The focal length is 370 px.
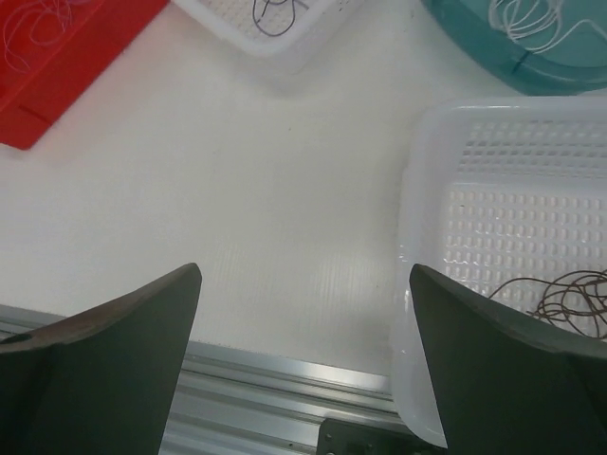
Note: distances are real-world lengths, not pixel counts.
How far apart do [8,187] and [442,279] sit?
0.623 metres

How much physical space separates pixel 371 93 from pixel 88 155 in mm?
390

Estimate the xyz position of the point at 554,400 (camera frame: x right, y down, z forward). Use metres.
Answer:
(0.043, 0.030, 0.063)

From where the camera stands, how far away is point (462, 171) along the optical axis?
14.83 inches

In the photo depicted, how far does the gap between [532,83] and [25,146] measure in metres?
0.643

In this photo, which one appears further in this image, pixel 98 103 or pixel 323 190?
pixel 98 103

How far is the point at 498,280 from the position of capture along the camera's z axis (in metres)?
0.364

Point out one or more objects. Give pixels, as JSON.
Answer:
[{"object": "dark red cable", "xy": [572, 296]}]

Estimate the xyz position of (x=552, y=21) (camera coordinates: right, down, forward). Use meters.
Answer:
(0.277, -0.230, 0.416)

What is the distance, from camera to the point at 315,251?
41.8 cm

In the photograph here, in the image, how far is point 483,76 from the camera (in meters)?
0.431

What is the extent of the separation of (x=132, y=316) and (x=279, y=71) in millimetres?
447

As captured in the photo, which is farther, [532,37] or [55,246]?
[55,246]

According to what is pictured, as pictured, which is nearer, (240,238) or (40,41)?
(240,238)

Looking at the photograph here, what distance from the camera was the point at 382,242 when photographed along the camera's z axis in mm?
408

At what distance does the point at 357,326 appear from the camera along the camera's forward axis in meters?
0.393

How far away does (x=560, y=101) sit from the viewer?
11.73 inches

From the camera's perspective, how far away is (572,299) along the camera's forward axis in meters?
0.345
